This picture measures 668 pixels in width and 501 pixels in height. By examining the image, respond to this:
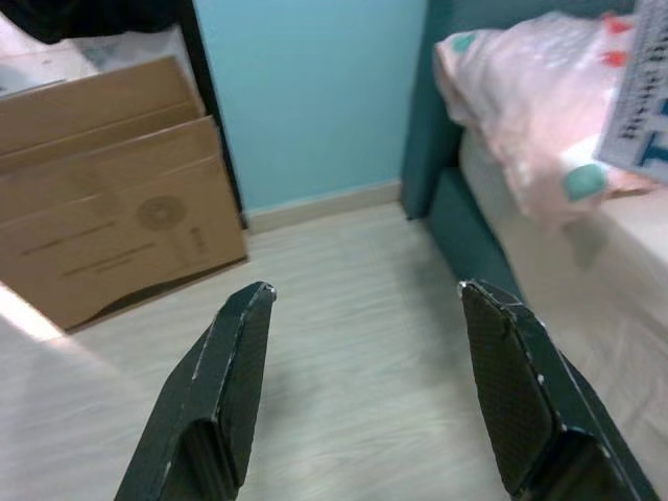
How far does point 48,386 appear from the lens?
832 mm

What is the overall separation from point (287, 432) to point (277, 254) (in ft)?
1.35

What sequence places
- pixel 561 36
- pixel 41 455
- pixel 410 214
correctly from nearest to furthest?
pixel 561 36 → pixel 41 455 → pixel 410 214

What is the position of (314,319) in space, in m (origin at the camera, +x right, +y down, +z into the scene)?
(-0.050, 0.152, 0.914)

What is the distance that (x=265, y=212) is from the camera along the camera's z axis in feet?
3.37

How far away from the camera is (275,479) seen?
2.424ft

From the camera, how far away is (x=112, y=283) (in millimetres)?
852

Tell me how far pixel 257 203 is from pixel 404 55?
455mm

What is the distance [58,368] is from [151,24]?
72.2cm

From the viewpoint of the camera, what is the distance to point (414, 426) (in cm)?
79.3

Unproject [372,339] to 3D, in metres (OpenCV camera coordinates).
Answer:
(0.071, 0.189, 0.888)

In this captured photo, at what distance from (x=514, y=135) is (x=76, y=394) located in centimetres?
89.7

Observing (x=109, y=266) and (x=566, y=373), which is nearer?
(x=566, y=373)

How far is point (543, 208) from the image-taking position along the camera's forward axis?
53.5 cm

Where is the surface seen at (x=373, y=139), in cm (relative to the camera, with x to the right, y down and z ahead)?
(7.9, -24.6, 95.6)

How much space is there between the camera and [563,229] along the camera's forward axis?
59.2 centimetres

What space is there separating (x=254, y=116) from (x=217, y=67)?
0.11 meters

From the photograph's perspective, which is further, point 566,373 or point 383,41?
point 383,41

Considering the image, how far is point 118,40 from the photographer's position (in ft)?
3.00

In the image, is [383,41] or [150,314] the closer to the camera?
[383,41]

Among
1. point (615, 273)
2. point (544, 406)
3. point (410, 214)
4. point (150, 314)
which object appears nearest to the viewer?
point (544, 406)

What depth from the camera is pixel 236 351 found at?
0.08 m

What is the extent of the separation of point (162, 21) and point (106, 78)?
180 mm
